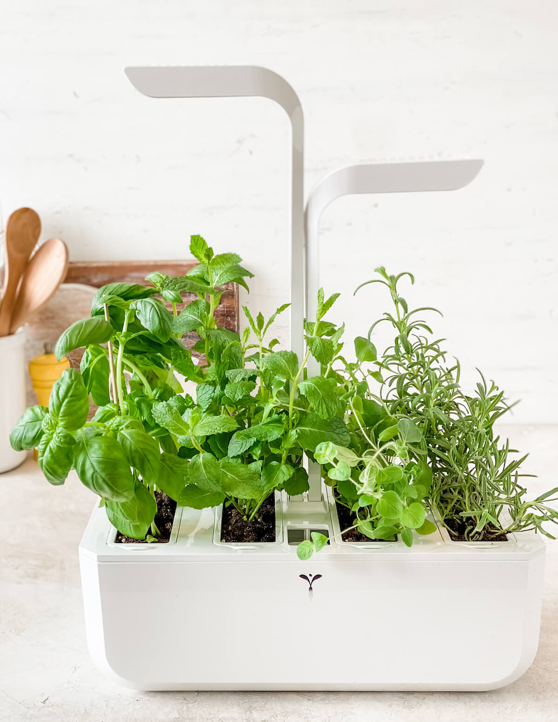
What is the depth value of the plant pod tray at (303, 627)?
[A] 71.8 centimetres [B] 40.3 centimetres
[A] 71.8 centimetres
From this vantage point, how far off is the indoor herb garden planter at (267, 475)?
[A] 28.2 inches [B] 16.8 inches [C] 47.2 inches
[A] 28.2 inches
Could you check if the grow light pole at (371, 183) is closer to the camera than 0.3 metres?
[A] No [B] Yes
[A] No
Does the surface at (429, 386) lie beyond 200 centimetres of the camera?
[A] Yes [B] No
[B] No
